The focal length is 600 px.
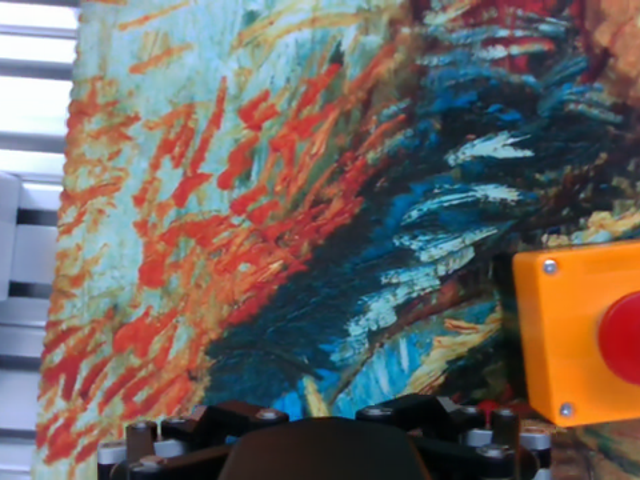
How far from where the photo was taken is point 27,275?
1.084 feet

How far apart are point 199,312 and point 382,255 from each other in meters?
0.105

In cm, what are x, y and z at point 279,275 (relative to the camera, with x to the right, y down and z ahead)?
(-2.2, 1.9, 33.1)

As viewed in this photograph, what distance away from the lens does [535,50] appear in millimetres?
333

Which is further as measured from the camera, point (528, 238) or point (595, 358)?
point (528, 238)

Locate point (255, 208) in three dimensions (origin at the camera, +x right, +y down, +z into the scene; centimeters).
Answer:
(-3.6, -1.7, 33.1)

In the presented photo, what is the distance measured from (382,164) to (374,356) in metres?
0.106

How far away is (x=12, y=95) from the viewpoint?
0.332m

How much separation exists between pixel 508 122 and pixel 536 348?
128 mm

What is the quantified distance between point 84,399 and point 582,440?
272mm

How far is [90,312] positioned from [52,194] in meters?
0.068

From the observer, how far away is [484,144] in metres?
0.332

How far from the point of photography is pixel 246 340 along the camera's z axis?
12.94 inches

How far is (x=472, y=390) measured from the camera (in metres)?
0.329

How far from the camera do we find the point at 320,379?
32.9cm

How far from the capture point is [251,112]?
13.10 inches

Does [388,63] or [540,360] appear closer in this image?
[540,360]

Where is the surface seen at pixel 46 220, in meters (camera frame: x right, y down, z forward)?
(-0.149, -0.010, 0.331)

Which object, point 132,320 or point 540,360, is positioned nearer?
point 540,360

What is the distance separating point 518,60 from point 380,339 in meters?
0.171

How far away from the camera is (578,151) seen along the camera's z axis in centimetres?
33.2
